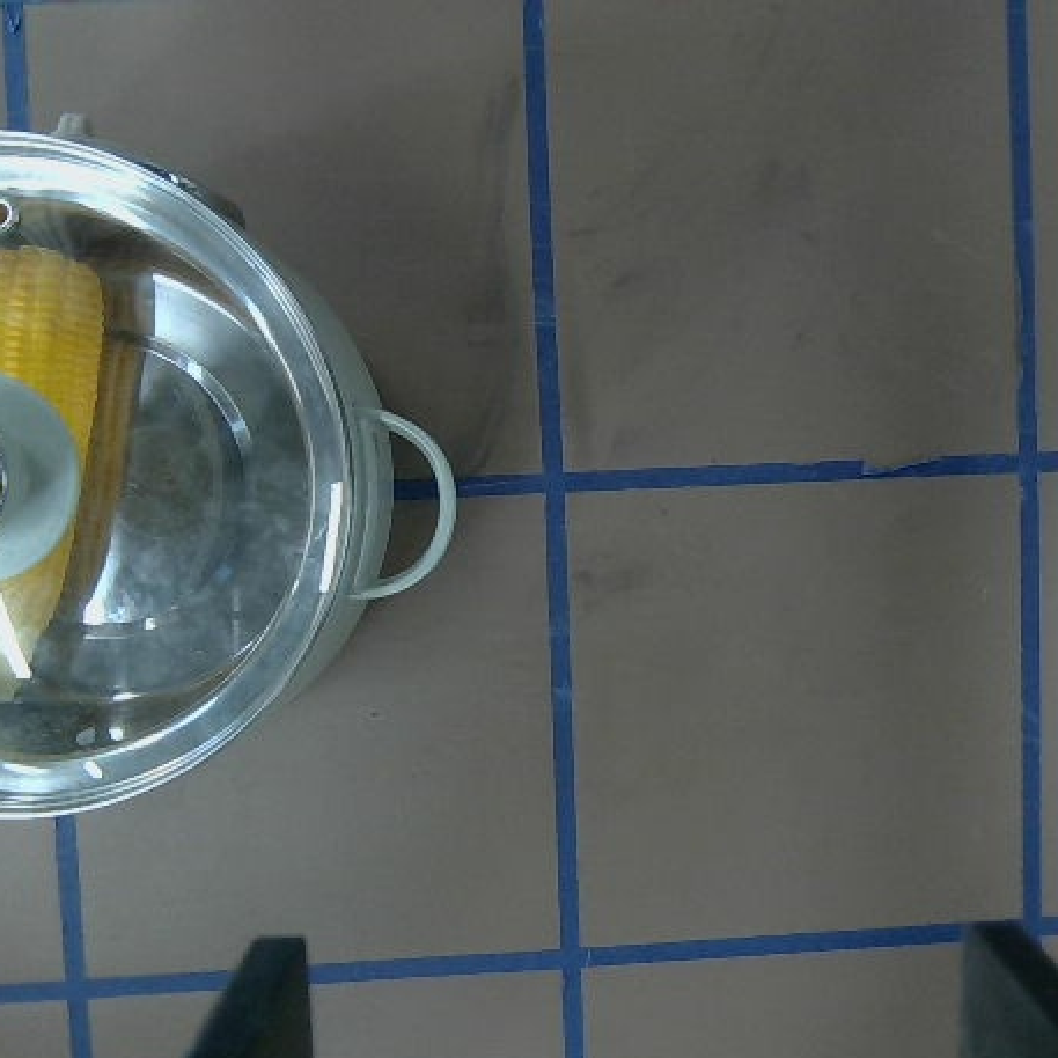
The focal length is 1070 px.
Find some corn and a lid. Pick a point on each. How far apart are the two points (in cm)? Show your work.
Corn: at (35, 302), depth ≈ 41.5 cm
Lid: at (121, 475), depth ≈ 44.2 cm
Offset in the image plane ≈ 6.9 cm
Depth offset = 44.2 - 41.5 = 2.7 cm
Total distance = sqrt(offset in the image plane^2 + depth offset^2) = sqrt(6.9^2 + 2.7^2) = 7.4 cm
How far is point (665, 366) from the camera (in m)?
0.520
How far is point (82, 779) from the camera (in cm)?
40.5
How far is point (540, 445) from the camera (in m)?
0.519
